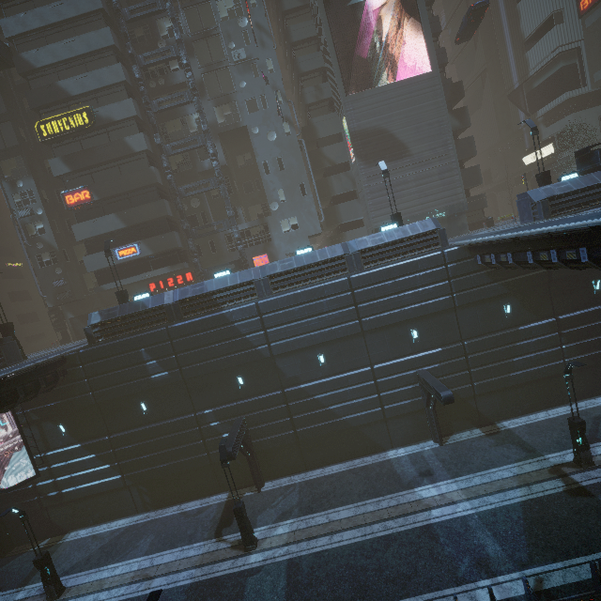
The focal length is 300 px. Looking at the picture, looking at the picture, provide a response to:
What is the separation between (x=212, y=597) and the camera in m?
13.6

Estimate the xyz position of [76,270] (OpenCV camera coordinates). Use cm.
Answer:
(-2320, -306, 3112)

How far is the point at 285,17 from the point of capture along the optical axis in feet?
99.8

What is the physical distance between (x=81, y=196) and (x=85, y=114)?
711cm

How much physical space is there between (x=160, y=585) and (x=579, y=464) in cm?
2173

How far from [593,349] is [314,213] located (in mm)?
23916

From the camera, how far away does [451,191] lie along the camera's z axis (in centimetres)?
2886

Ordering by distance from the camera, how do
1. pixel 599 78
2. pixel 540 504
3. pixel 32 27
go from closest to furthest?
pixel 540 504 < pixel 32 27 < pixel 599 78

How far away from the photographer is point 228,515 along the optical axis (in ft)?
60.1

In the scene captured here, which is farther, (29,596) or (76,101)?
(76,101)

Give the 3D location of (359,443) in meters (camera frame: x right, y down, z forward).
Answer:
(3.93, 9.58, 20.11)

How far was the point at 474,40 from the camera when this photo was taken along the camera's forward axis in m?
48.2

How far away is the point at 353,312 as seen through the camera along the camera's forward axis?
18922mm

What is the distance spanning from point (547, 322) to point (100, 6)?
140 ft

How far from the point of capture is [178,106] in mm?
28016

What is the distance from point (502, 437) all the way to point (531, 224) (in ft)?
42.0

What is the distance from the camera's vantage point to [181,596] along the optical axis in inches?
554

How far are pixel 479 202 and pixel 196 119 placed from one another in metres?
30.3

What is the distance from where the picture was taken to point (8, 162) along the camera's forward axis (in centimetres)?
2875

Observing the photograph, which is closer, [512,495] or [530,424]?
[512,495]

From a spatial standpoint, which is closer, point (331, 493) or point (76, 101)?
point (331, 493)

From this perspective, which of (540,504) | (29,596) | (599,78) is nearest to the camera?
(540,504)

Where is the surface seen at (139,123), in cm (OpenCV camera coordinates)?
(-1495, -1643, 2789)
